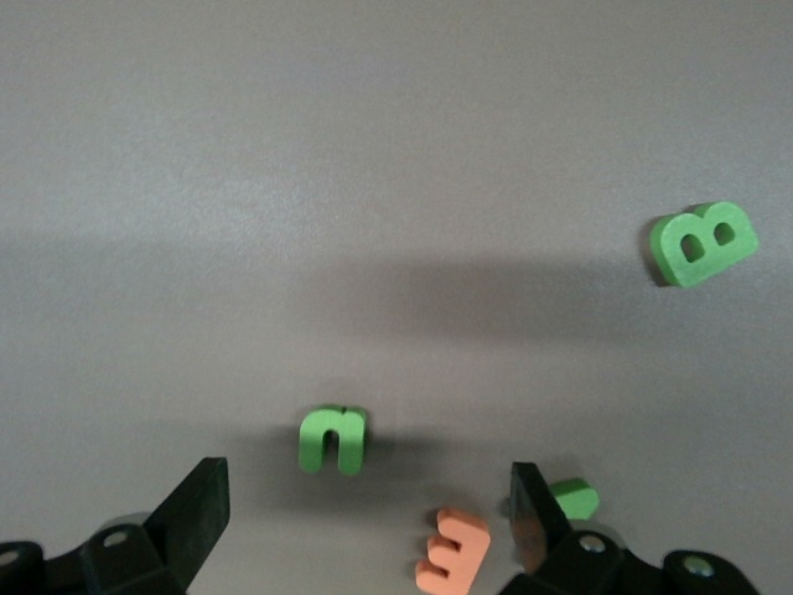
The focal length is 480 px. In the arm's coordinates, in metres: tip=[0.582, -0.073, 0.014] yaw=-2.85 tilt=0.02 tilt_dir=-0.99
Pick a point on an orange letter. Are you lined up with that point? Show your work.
Orange letter: at (454, 553)
Spot straight below the gripper: (374, 460)
Error right in the picture ≈ 0.030 m
Error up in the picture ≈ -0.034 m
Picture right, in the arm's axes = (cos(yaw), sin(yaw)) = (cos(-2.85), sin(-2.85)) = (-0.958, -0.287)
Picture up, in the arm's axes = (-sin(yaw), cos(yaw)) = (0.287, -0.958)
Move = error right × picture right + error up × picture up = 0.030 × (-0.958, -0.287) + (-0.034) × (0.287, -0.958) = (-0.038, 0.024) m
Target = tip + move = (0.582, -0.073) + (-0.038, 0.024) = (0.544, -0.049) m
Distance to move = √((-0.038)² + 0.024²) = 0.045 m
Lined up (within 0.02 m)? 0.045 ≥ 0.02, so no
